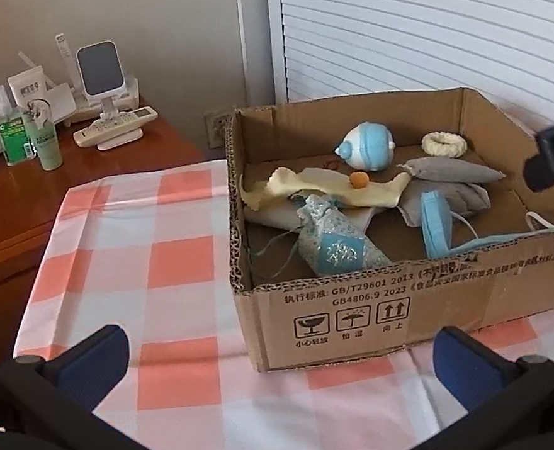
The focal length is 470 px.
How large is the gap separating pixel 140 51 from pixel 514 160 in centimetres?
76.2

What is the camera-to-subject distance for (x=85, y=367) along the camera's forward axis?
10.2 cm

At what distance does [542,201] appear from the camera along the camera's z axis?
1.101 ft

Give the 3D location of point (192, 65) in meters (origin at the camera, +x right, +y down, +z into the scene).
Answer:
(-0.181, -0.343, 0.959)

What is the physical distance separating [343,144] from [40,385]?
0.367m

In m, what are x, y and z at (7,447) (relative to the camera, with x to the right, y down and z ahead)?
(-0.040, 0.033, 0.056)

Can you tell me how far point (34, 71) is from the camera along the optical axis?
554 mm

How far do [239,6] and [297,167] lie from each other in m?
0.649

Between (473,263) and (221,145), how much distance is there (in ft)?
3.004

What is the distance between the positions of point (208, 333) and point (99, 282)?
0.110m

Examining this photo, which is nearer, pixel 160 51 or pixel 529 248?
pixel 529 248

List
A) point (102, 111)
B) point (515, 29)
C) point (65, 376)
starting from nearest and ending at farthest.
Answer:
point (65, 376)
point (515, 29)
point (102, 111)

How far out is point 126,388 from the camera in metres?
0.280

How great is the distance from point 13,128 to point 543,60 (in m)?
0.735

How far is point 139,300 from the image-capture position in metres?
0.343

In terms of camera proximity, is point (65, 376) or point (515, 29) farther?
point (515, 29)

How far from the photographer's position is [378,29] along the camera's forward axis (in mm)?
703

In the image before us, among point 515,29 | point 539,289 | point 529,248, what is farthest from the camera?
point 515,29

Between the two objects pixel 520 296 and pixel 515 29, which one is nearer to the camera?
pixel 520 296

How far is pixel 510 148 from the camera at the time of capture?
1.241ft

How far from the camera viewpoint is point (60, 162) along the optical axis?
2.079 ft

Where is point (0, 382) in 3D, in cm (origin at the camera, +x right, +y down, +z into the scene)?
(-5.4, 3.1, 7.7)

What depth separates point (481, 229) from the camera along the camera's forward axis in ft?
1.126
